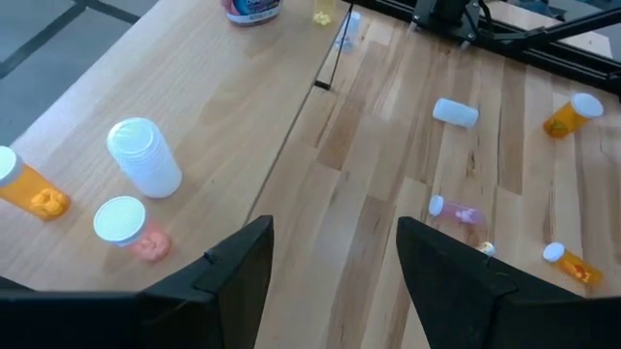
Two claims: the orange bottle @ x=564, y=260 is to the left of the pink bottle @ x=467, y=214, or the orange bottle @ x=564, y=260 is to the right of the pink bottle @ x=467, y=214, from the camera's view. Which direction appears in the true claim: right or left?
Right
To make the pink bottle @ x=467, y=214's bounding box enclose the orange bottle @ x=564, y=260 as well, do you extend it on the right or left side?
Right
